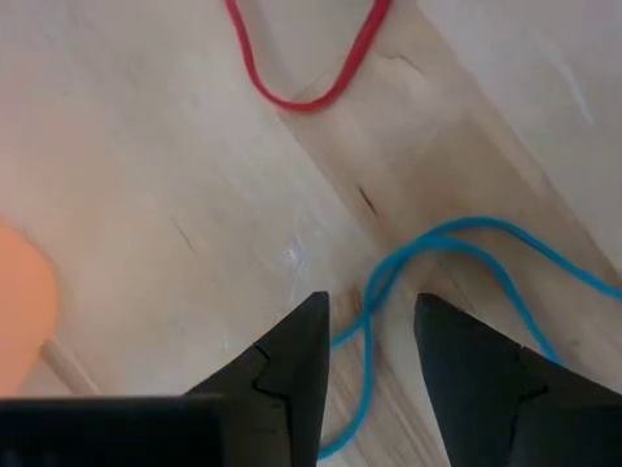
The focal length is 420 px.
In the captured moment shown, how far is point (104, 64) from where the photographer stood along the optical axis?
0.382 feet

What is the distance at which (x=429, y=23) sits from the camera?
0.099 metres

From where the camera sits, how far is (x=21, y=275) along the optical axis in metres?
0.129

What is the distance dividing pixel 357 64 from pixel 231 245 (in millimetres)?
57

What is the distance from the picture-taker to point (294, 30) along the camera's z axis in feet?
0.346

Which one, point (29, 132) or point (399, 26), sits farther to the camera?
point (29, 132)

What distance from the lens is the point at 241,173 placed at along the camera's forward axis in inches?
4.43

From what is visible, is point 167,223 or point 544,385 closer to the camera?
point 544,385

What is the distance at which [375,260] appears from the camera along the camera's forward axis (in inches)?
4.25

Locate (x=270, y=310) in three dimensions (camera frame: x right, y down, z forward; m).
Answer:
(-0.011, 0.021, 0.115)

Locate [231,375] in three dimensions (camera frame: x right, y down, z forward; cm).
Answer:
(-1.2, 2.2, 6.4)

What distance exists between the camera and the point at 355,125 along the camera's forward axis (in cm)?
10.5

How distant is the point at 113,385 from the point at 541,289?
12.3cm

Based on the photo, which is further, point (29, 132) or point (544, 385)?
point (29, 132)

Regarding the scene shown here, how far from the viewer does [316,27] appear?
10.4cm

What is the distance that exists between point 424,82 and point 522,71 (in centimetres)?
2.3

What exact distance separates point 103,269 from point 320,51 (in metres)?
0.085
